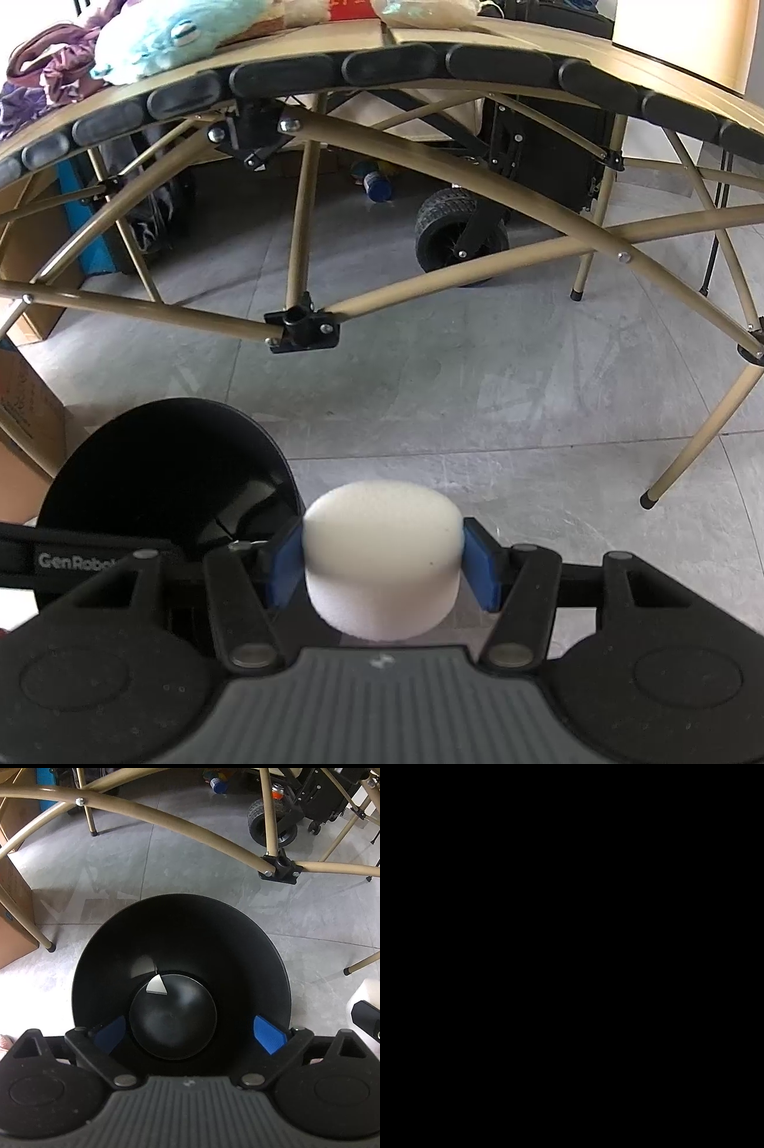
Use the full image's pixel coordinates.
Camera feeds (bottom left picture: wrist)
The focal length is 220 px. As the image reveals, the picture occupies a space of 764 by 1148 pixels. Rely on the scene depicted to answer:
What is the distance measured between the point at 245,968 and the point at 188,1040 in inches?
8.97

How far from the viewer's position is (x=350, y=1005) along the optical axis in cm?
13.6

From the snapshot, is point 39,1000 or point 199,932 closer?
point 199,932

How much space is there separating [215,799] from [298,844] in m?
0.398

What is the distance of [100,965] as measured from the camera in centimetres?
22.8

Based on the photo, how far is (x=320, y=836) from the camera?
0.772 metres

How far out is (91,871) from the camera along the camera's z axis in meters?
0.557

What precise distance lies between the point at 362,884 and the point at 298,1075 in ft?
3.429

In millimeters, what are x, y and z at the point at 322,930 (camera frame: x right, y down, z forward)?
(407, -88, 581)

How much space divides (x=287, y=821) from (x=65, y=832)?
76.7 centimetres

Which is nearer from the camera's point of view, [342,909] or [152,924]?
[152,924]

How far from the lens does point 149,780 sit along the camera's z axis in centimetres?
77.3

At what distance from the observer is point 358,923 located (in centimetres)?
62.0

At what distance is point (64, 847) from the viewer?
0.584 m

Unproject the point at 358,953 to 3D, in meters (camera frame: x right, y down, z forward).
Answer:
(0.569, -0.020, 0.576)

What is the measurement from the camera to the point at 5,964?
42.8 cm

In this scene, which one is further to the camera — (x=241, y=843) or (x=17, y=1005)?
(x=241, y=843)
